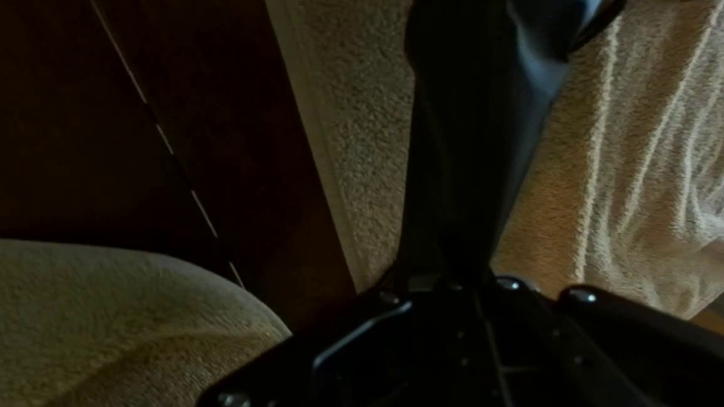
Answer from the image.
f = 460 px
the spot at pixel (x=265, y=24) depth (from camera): 17.0 cm.
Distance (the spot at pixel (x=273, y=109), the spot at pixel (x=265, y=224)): 5.6 cm.
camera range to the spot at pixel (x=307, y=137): 20.4 cm.
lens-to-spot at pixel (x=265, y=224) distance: 21.6 cm.
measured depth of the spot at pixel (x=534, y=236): 33.4 cm.
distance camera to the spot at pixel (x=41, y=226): 16.9 cm.
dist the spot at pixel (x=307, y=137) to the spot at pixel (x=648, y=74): 25.5 cm.
